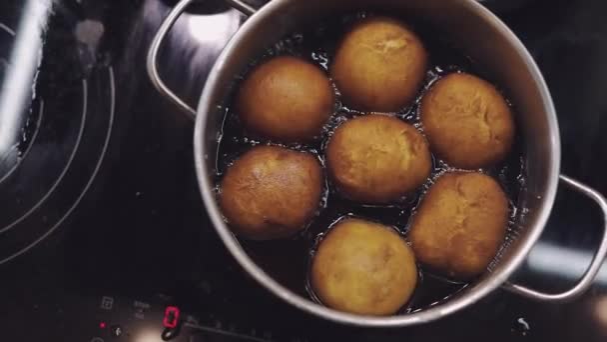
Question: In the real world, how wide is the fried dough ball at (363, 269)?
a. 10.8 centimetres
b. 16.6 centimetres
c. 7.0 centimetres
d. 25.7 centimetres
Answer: c

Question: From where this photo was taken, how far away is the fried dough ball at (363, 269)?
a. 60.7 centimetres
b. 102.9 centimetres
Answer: a

